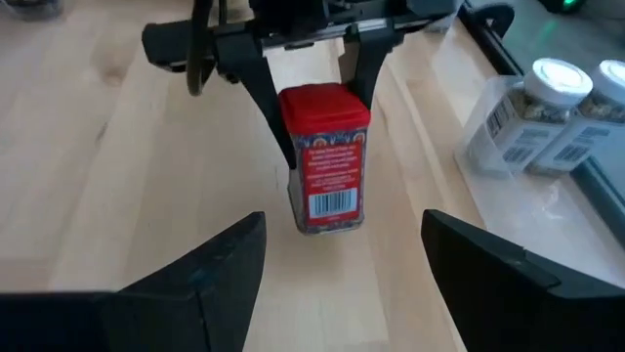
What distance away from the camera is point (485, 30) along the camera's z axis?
1.559ft

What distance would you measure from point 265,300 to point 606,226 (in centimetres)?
32.4

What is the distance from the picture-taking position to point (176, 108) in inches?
12.94

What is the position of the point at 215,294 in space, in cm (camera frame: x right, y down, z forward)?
(-2.0, 2.4, 6.6)

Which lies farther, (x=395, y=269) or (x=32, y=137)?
(x=32, y=137)

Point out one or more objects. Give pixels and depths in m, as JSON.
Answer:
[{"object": "red-lidded boxy spice packet", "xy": [325, 160], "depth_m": 0.177}]

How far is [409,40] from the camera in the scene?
0.463m

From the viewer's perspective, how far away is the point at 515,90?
0.265m

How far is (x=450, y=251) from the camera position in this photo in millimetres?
88

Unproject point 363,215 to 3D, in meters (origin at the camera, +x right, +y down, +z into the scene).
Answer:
(0.035, 0.025, 0.211)

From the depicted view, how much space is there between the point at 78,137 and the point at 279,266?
0.737 feet

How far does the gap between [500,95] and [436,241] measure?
241 mm

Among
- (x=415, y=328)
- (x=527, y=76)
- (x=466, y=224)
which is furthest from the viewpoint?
(x=527, y=76)

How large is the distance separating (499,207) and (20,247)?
0.396 meters

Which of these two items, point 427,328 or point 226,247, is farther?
point 427,328

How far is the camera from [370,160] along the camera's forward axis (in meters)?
0.318

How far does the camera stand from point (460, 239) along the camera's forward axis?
0.083 metres

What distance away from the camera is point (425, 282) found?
250 millimetres
